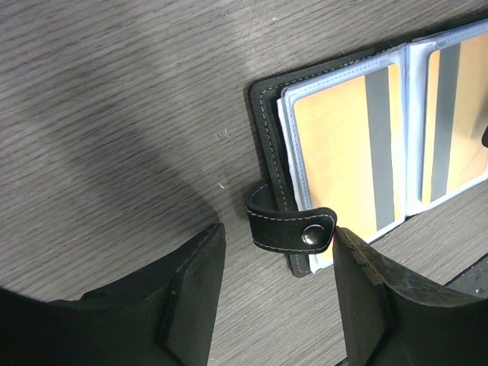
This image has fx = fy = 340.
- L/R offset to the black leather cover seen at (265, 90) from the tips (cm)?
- Approximately 0.3 cm left.
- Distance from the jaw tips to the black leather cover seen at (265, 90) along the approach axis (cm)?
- 3.2 cm in the pointing direction.
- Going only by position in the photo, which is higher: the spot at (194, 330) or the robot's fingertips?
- The robot's fingertips are higher in the photo.
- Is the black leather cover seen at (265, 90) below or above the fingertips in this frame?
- The black leather cover seen at (265, 90) appears above the fingertips in the frame.
